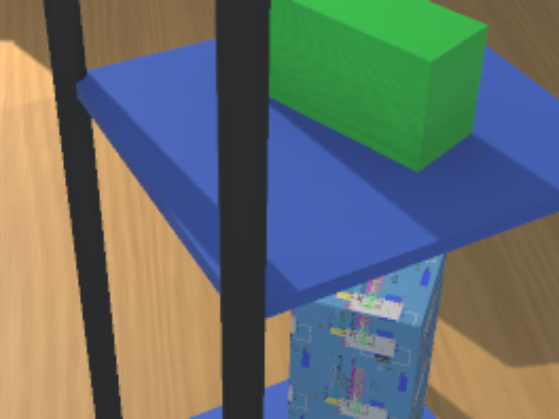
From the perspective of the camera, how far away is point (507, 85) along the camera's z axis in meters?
0.591

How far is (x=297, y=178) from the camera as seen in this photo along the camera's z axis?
1.712 ft

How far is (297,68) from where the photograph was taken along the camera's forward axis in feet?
1.808

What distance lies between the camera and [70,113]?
0.595 m

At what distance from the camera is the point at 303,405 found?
649 mm

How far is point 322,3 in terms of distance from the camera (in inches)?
20.84

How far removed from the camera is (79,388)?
0.843 m

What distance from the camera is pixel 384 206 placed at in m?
0.506

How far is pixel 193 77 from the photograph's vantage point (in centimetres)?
59.1
